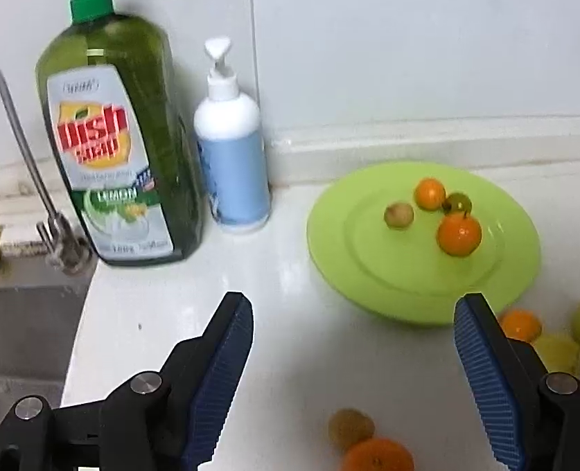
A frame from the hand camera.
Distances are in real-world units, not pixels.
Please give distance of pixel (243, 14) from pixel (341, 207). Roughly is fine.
Best guess: 0.21 metres.
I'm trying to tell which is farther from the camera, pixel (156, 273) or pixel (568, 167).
Pixel (568, 167) is the more distant one.
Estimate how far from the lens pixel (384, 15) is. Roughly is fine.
It's roughly 0.37 metres from the lens.
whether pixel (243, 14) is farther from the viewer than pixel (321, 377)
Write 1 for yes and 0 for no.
1
